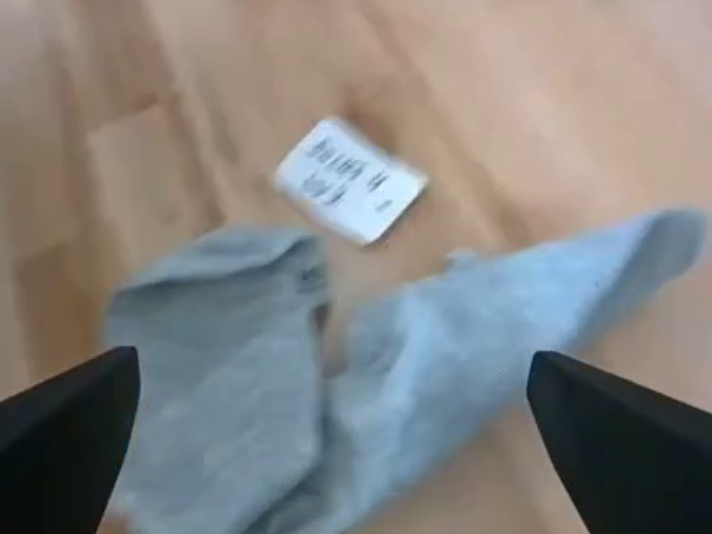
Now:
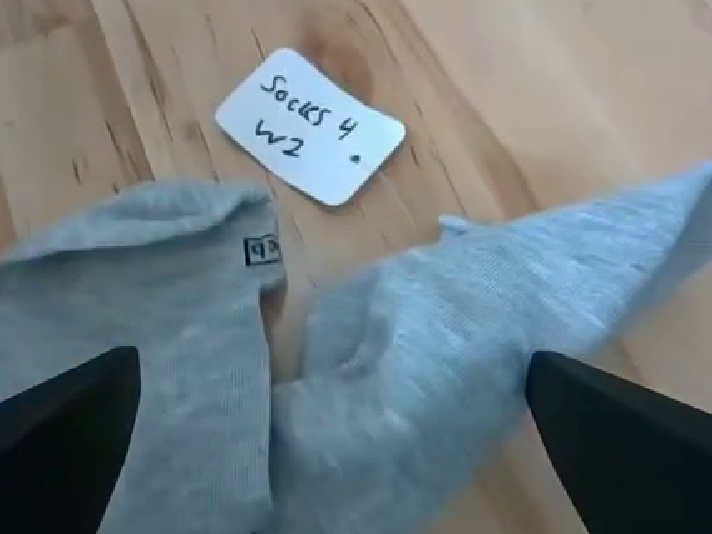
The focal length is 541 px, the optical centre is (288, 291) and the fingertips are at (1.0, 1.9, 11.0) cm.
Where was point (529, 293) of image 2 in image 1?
[515, 308]
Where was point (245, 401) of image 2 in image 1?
[300, 389]
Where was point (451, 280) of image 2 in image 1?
[454, 301]
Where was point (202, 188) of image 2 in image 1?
[264, 232]
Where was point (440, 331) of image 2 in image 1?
[443, 338]
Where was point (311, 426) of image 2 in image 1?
[352, 408]
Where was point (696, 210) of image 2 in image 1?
[645, 243]
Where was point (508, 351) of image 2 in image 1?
[497, 352]
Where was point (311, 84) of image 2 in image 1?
[350, 146]
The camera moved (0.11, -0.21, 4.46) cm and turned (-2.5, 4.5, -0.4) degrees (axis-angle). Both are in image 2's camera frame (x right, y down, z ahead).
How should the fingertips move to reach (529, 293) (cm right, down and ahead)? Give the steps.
In image 1: (515, 308)
Lens distortion: small
Without the rotation = (515, 308) rotated by (2.5, -4.5, 0.4) degrees = (466, 286)
Disparity in x = 466 − 529 = -63 px
Pixels from centre = 466 − 288 = 178 px
Depth = (focal length × move right − pixels from centre × move ahead) ÷ disparity = (541 × 0.11 − 178 × 4.46) ÷ (-63) = (59.51 − 793.88) ÷ (-63) = -734.37 ÷ (-63) = 11.7 cm
Right of the camera = (x − centre x) × depth ÷ focal length = (529 − 288) × 11.7 ÷ 541 = 5.2 cm
Down from the camera = (y − centre y) × depth ÷ focal length = (293 − 291) × 11.7 ÷ 541 = 0.0 cm
Offset = (right, down, depth) − fingertips = (5.2, 0.0, 11.7) − (1.0, 1.9, 11.0) = (4.2, -1.9, 0.7) cm
Between the fingers? maybe
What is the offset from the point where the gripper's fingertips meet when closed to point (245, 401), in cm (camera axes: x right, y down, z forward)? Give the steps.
In image 1: (300, 389)
Lens distortion: small
Without the rotation = (300, 389) rotated by (2.5, -4.5, 0.4) degrees = (257, 365)
Disparity in y = 365 − 401 = -36 px
Pixels from centre = 365 − 291 = 74 px
Depth = (focal length × move down − pixels from centre × move ahead) ÷ disparity = (541 × (-0.21) − 74 × 4.46) ÷ (-36) = (-113.61 − 330.04) ÷ (-36) = -443.65 ÷ (-36) = 12.3 cm
Right of the camera = (x − centre x) × depth ÷ focal length = (245 − 288) × 12.3 ÷ 541 = -1.0 cm
Down from the camera = (y − centre y) × depth ÷ focal length = (401 − 291) × 12.3 ÷ 541 = 2.5 cm
Offset = (right, down, depth) − fingertips = (-1.0, 2.5, 12.3) − (1.0, 1.9, 11.0) = (-2.0, 0.6, 1.3) cm
Between the fingers? maybe
